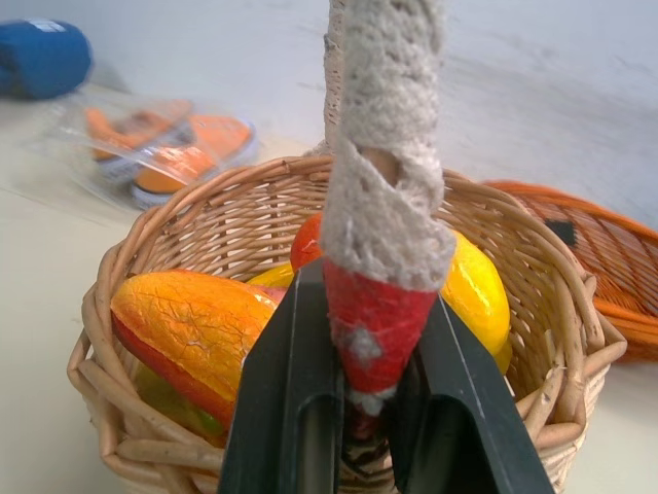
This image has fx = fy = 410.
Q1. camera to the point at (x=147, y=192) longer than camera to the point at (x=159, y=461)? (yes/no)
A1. yes

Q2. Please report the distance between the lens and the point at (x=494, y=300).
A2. 167 mm

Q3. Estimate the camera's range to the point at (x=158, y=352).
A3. 149 mm

